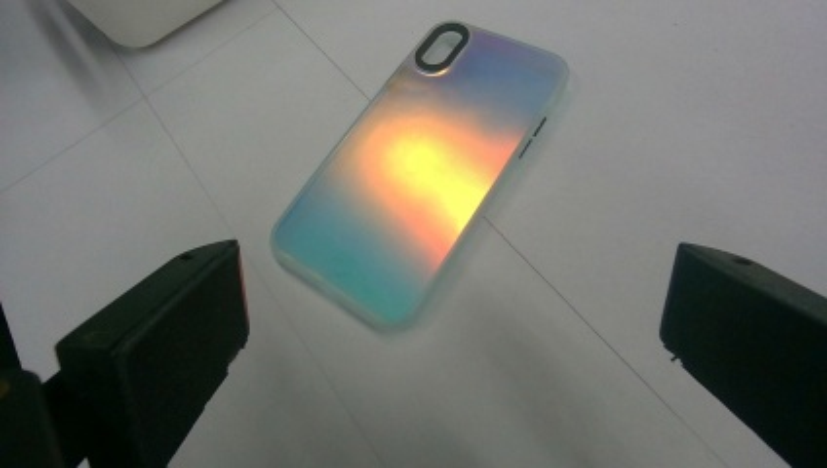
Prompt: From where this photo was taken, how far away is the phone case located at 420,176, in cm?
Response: 18.3 centimetres

